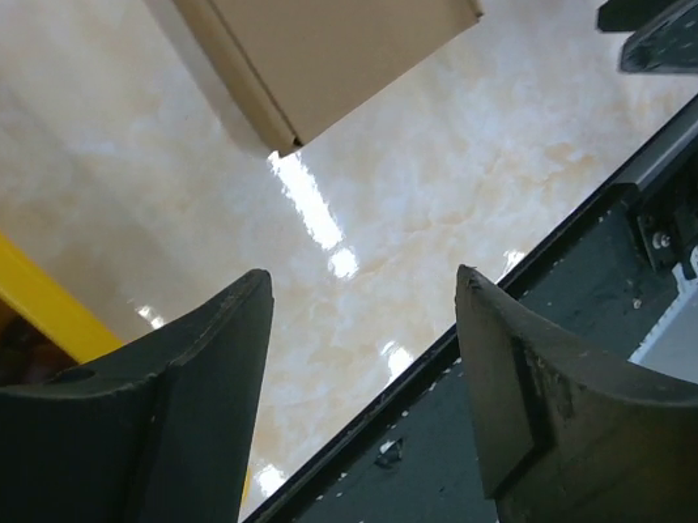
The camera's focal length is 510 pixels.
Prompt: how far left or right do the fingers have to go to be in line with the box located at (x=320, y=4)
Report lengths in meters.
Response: Left: 0.018 meters

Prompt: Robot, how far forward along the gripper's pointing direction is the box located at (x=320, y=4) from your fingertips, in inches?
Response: Around 5.0 inches

